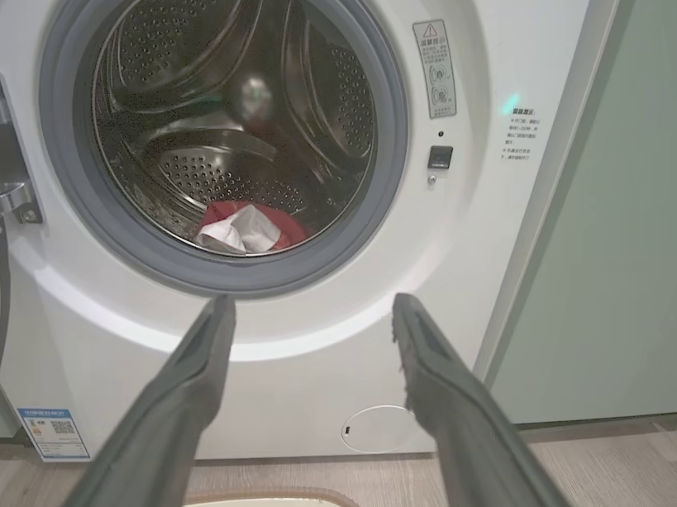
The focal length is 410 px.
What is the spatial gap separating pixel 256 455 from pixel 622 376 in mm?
549

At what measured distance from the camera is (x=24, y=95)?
332 millimetres

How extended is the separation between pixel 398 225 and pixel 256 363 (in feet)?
0.79

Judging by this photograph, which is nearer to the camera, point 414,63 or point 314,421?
point 414,63

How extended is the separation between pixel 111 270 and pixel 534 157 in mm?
444

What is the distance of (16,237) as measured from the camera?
1.270ft

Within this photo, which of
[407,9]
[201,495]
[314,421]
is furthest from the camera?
[314,421]

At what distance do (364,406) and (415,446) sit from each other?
132mm

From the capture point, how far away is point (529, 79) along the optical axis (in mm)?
352

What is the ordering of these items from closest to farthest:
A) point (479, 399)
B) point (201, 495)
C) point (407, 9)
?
point (479, 399)
point (407, 9)
point (201, 495)

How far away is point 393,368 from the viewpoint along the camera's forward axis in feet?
1.70

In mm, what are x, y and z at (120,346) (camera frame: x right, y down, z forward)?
(-252, 108, 458)

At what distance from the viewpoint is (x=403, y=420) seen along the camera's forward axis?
577 millimetres

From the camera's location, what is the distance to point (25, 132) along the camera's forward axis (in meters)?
0.35

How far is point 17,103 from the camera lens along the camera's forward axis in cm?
33.4

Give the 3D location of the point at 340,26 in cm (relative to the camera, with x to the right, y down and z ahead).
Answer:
(0.1, -18.5, 33.0)

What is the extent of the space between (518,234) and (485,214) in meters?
0.06

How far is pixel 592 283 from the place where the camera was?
0.49m

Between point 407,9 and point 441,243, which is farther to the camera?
point 441,243

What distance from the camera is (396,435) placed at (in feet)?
1.95

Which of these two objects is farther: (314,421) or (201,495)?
(314,421)

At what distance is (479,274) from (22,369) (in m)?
0.55

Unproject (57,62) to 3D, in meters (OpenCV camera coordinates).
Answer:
(-0.231, -0.158, 0.322)
